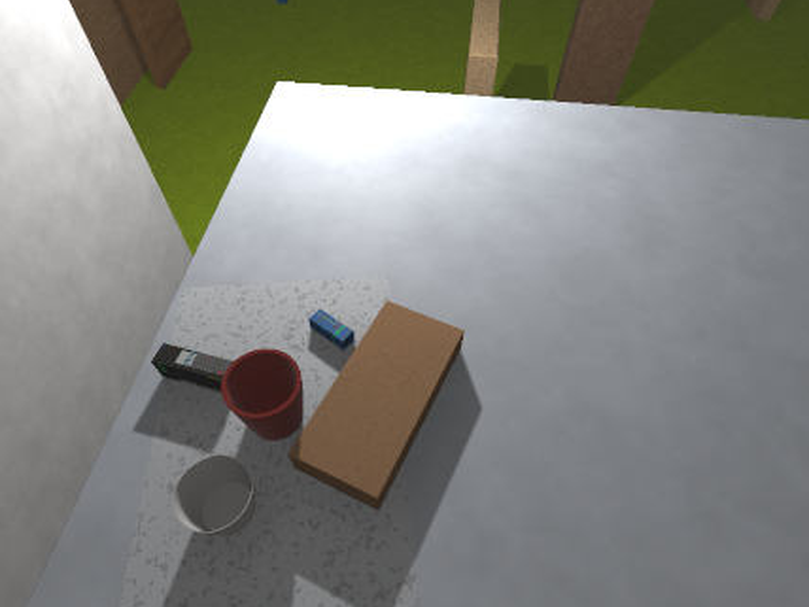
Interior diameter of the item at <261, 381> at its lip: 7 centimeters
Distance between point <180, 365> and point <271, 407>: 11 centimeters
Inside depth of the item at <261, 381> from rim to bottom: 7 centimeters
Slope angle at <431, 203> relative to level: 0°
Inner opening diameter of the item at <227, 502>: 7 centimeters
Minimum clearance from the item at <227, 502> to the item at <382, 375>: 4 centimeters
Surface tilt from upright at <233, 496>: 90°
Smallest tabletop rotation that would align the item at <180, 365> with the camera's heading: 76°
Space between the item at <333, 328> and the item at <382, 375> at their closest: 2 centimeters
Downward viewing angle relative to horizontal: 51°
